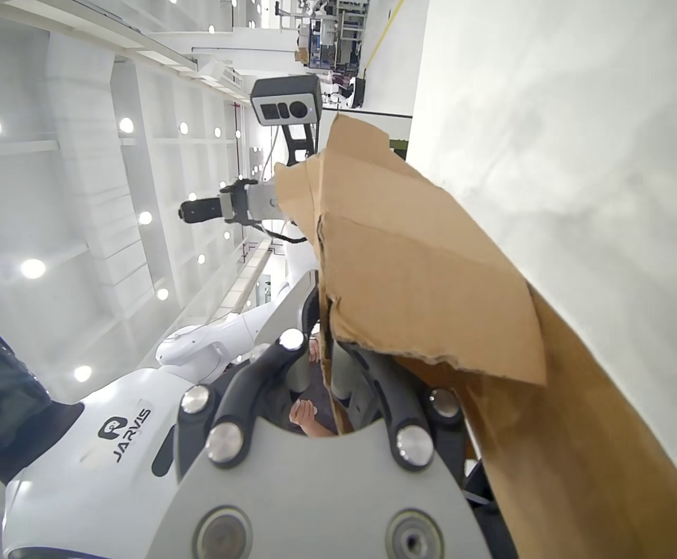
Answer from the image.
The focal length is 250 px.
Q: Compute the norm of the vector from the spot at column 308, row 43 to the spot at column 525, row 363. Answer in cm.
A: Roughly 627.6 cm.
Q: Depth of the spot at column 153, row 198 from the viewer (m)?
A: Roughly 4.841 m.
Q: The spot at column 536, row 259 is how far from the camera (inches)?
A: Roughly 8.8 in.
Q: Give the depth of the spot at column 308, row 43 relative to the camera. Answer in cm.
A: Roughly 456.3 cm.
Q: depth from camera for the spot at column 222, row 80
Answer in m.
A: Roughly 5.283 m.
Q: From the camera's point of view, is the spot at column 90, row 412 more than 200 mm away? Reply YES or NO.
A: YES.
